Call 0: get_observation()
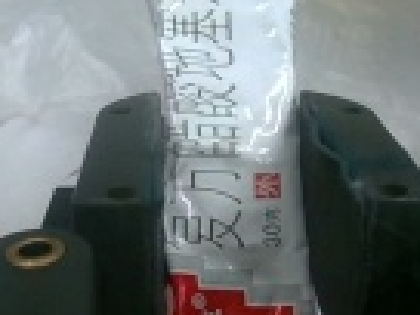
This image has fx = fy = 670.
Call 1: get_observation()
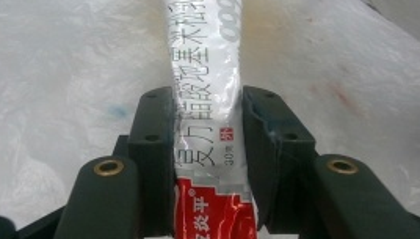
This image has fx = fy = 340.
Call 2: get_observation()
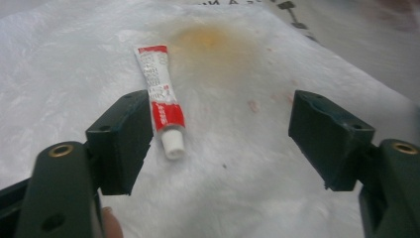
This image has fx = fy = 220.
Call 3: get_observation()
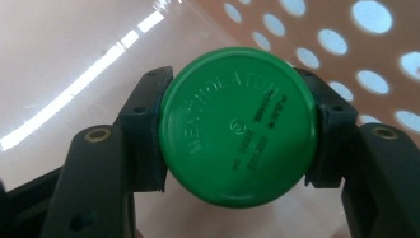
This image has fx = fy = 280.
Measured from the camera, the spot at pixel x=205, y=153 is 75 millimeters away.
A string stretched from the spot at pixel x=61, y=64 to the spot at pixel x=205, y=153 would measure 84 millimeters.
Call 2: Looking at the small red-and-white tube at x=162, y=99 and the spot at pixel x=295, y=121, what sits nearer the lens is the spot at pixel x=295, y=121.
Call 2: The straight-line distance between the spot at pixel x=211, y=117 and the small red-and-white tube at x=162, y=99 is 44 millimeters.
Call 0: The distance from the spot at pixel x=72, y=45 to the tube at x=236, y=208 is 196 millimeters.
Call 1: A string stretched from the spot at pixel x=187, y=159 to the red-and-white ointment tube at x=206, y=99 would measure 17 millimeters.
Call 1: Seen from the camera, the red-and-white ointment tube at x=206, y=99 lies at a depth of 93 millimeters.
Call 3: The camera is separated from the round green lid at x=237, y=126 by 75 millimeters.
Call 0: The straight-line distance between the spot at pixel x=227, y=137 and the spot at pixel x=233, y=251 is 16 millimeters.
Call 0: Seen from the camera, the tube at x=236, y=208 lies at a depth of 91 millimeters.
